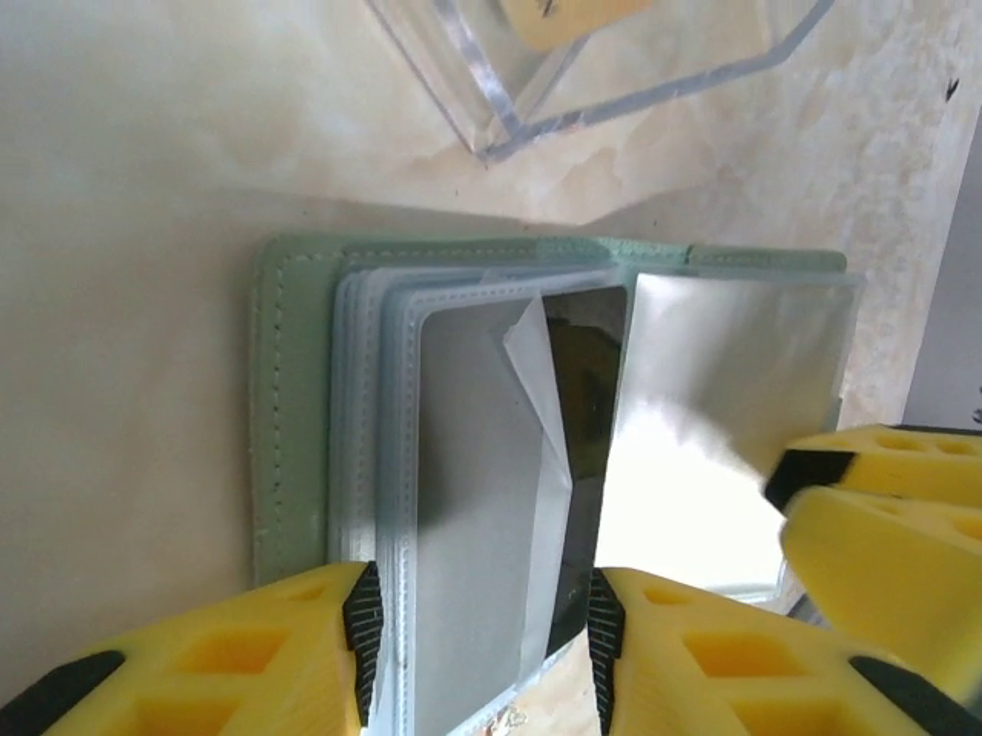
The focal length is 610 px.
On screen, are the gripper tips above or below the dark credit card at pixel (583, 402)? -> below
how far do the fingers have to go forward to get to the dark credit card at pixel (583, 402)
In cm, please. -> 3.6 centimetres
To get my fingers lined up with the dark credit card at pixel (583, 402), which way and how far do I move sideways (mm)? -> 19 millimetres to the right
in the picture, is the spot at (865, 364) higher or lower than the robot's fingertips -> higher
